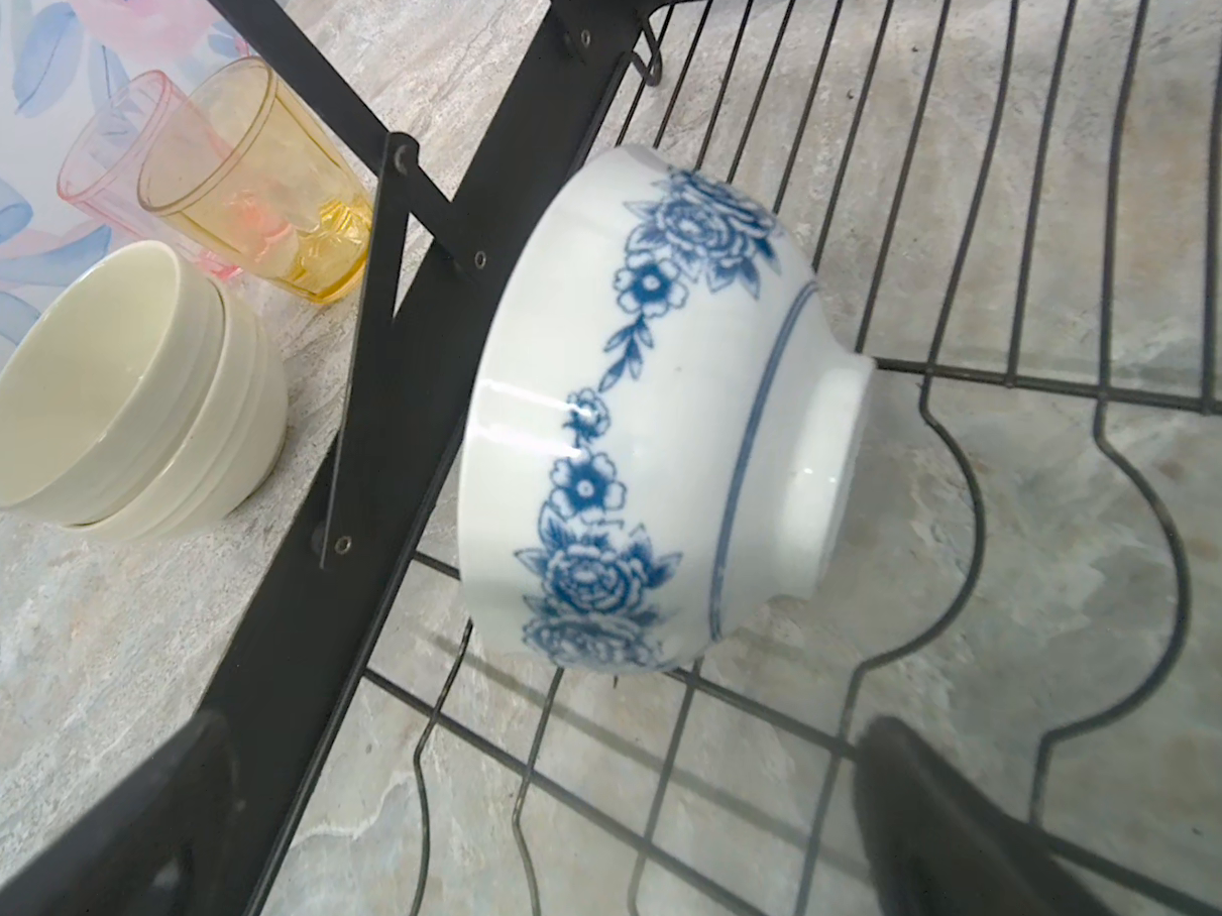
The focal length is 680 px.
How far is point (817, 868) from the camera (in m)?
0.161
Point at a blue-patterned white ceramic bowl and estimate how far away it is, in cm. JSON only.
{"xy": [660, 444], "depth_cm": 10.8}
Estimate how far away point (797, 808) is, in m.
0.168
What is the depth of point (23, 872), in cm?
6.8
